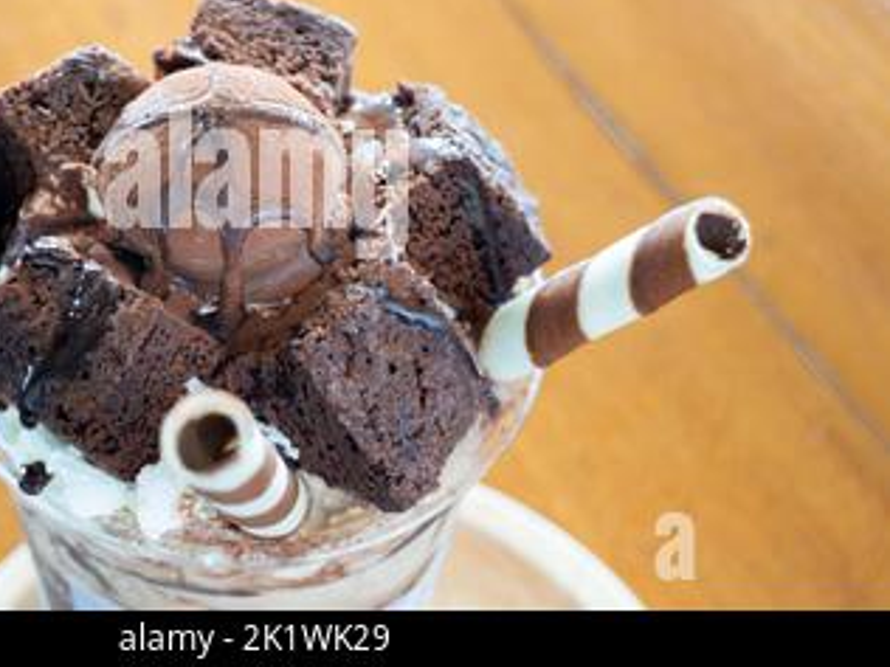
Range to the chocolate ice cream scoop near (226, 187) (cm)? 38.0 centimeters.
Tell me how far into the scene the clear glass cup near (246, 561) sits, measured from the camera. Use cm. 39.4 centimeters.
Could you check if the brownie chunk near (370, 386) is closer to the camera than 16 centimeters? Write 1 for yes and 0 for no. 0
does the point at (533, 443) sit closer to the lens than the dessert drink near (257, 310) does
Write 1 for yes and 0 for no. 0
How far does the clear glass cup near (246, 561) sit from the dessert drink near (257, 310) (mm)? 40 millimeters.
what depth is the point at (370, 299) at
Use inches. 15.2 inches.
